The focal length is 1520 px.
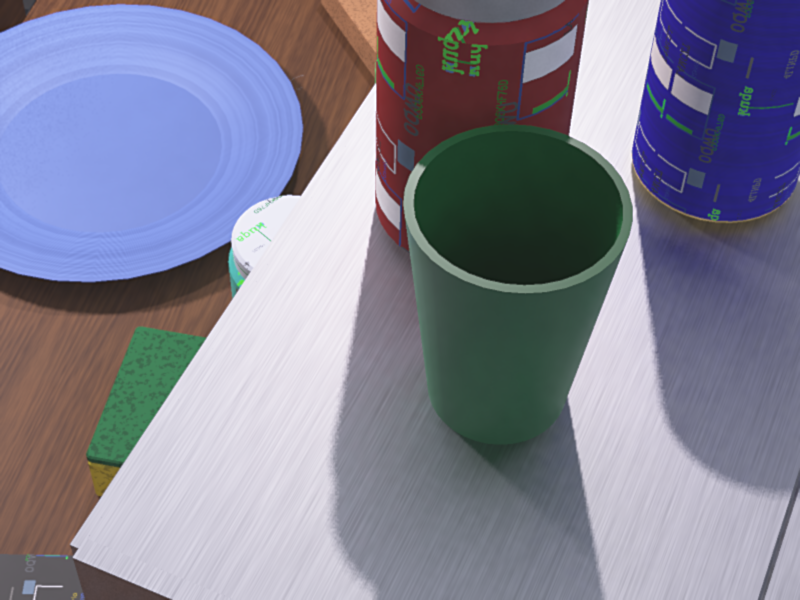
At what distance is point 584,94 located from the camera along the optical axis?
2.073 feet

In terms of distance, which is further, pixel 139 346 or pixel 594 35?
pixel 139 346

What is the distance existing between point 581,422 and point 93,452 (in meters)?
0.375

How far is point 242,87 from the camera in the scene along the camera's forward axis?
1.047m

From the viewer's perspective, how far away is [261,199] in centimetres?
97.2

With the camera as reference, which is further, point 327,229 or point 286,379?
point 327,229

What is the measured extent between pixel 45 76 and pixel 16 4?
1.494 feet

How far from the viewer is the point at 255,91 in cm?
104.2

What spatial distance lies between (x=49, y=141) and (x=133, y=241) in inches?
4.53

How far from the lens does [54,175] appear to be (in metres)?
1.001

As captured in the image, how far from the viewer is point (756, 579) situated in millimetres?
489

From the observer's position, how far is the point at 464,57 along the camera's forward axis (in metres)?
0.482

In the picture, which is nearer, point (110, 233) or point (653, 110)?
point (653, 110)

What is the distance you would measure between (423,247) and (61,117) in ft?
2.104

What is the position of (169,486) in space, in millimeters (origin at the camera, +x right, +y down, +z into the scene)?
(-77, 62, 507)

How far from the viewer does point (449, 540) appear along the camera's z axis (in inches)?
19.51

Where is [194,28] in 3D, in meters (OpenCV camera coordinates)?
(-0.146, -0.193, 1.076)
